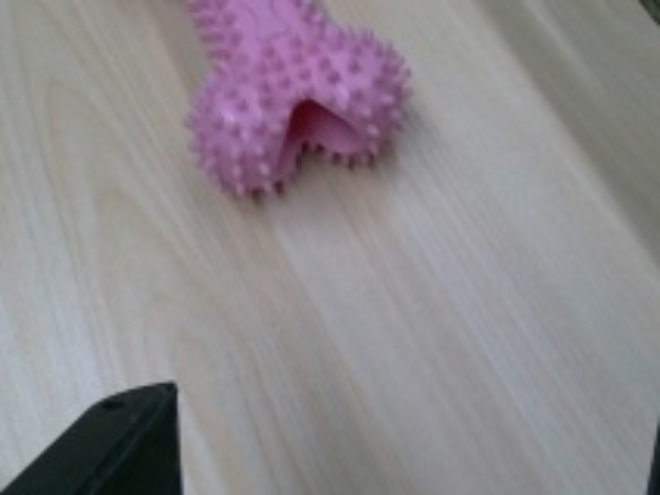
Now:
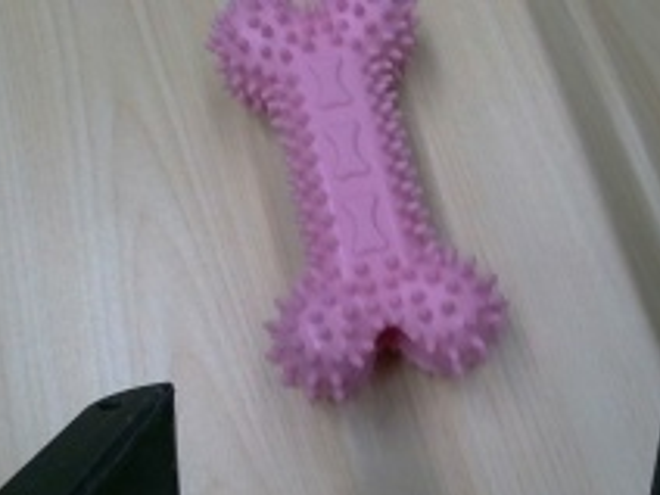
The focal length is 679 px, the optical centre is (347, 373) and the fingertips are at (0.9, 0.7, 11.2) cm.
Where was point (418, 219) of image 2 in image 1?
[314, 10]
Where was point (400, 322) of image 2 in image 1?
[310, 91]
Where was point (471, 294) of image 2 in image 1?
[373, 56]
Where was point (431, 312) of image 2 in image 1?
[338, 73]
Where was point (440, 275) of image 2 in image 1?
[342, 44]
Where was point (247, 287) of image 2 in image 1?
[157, 114]
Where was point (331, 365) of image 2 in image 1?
[251, 132]
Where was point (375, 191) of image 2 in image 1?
out of view
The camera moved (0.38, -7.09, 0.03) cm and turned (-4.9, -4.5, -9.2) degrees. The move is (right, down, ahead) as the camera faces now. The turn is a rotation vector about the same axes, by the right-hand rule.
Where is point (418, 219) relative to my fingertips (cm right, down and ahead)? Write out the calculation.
Match in image 1: (314, 10)
Lens distortion: small
Without the rotation = (314, 10) rotated by (4.9, 4.5, 9.2) degrees = (433, -66)
Disparity in y = -66 - 219 = -285 px
Pixels from centre = -66 - 373 = -439 px
Depth = (focal length * move down - pixels from centre * move ahead) / disparity = (679 * (-7.09) - (-439) * 0.03) / (-285) = (-4814.11 - (-13.17)) / (-285) = -4800.94 / (-285) = 16.8 cm
Right of the camera = (x - centre x) * depth / focal length = (418 - 347) * 16.8 / 679 = 1.8 cm
Down from the camera = (y - centre y) * depth / focal length = (219 - 373) * 16.8 / 679 = -3.8 cm
Offset = (right, down, depth) - fingertips = (1.8, -3.8, 16.8) - (0.9, 0.7, 11.2) = (0.9, -4.5, 5.6) cm
Between the fingers? no
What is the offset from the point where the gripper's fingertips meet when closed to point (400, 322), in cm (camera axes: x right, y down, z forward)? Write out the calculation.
Match in image 1: (310, 91)
Lens distortion: small
Without the rotation = (310, 91) rotated by (4.9, 4.5, 9.2) degrees = (415, 22)
Disparity in y = 22 - 322 = -300 px
Pixels from centre = 22 - 373 = -351 px
Depth = (focal length * move down - pixels from centre * move ahead) / disparity = (679 * (-7.09) - (-351) * 0.03) / (-300) = (-4814.11 - (-10.53)) / (-300) = -4803.58 / (-300) = 16.0 cm
Right of the camera = (x - centre x) * depth / focal length = (400 - 347) * 16.0 / 679 = 1.2 cm
Down from the camera = (y - centre y) * depth / focal length = (322 - 373) * 16.0 / 679 = -1.2 cm
Offset = (right, down, depth) - fingertips = (1.2, -1.2, 16.0) - (0.9, 0.7, 11.2) = (0.3, -1.9, 4.8) cm
Between the fingers? no
